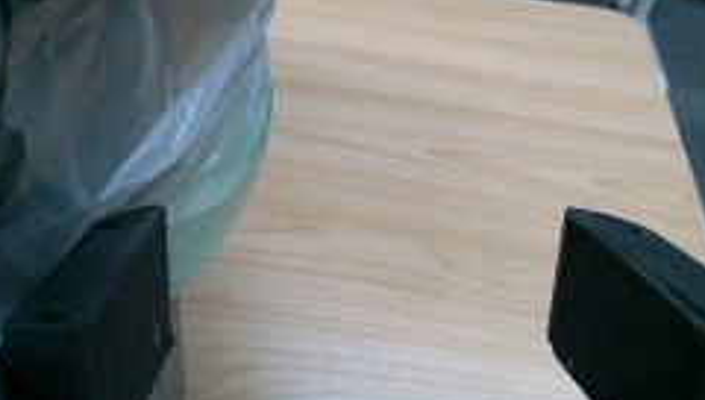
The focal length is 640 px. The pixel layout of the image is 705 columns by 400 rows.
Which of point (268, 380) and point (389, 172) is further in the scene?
point (389, 172)

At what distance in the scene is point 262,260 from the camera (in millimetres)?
244

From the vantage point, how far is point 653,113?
33.9 centimetres

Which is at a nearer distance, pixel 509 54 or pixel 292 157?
pixel 292 157

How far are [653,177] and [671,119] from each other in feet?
0.17

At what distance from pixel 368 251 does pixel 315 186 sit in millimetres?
42

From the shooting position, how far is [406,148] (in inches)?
11.83

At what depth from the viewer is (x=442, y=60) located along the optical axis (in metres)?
0.36

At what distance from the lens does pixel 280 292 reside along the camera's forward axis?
0.23m

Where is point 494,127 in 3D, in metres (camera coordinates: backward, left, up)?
(-0.318, -0.069, 0.035)

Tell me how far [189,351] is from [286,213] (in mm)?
74

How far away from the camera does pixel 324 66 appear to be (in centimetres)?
34.5

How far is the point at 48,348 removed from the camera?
0.06 meters

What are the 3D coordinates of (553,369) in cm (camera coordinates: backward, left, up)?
(-22.2, -6.8, -5.7)

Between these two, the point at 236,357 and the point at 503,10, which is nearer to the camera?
the point at 236,357

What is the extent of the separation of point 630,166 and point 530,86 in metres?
0.07

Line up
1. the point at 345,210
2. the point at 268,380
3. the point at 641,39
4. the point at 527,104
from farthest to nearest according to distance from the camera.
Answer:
the point at 641,39
the point at 527,104
the point at 345,210
the point at 268,380

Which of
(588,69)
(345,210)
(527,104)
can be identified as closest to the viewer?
(345,210)

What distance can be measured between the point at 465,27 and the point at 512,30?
28 millimetres

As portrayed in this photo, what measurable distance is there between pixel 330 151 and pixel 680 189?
0.518 ft

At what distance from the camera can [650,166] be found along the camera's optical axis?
0.31 metres

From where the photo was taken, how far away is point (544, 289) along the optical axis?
247mm

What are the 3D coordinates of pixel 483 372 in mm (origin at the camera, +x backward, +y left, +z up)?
(-218, -44, -58)
